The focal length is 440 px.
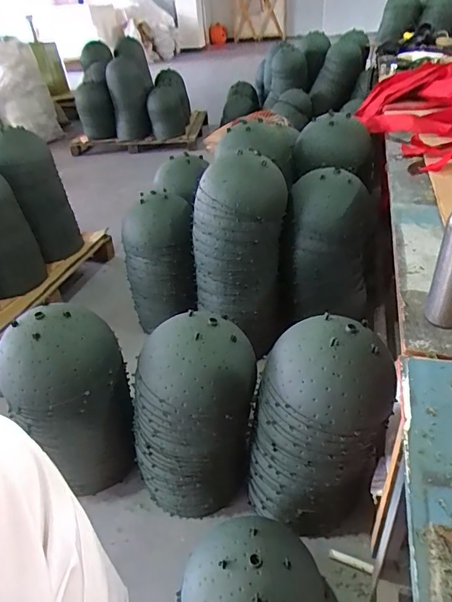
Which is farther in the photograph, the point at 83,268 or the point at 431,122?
the point at 83,268

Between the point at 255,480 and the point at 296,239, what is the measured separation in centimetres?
82.6

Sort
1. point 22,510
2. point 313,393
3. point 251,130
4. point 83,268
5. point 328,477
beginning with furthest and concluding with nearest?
point 83,268 → point 251,130 → point 328,477 → point 313,393 → point 22,510

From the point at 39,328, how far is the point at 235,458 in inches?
25.07

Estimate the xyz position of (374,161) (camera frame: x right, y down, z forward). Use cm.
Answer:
(57.4, -53.8, 168.8)

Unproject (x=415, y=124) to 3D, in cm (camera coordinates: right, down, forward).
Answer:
(68.7, -64.2, 159.0)

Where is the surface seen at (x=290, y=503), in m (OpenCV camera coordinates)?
(0.165, 0.516, 1.117)

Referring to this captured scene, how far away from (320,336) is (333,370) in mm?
82

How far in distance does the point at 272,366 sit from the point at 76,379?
49.1cm

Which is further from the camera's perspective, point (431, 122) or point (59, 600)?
point (431, 122)

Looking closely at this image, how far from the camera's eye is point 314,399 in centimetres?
94.2

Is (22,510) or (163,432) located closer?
(22,510)

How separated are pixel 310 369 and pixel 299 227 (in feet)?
2.424

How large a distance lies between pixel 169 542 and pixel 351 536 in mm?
492

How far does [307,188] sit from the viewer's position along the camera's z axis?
153.7 centimetres

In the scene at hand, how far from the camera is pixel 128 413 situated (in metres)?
1.204

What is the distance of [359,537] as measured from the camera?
45.61 inches

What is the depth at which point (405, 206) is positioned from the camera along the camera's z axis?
3.629ft

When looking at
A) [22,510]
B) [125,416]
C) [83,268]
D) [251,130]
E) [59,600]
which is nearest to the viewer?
[22,510]

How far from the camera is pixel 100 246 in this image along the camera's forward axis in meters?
2.720

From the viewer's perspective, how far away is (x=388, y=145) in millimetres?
1524

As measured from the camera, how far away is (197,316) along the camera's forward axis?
1116 mm

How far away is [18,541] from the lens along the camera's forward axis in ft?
0.740
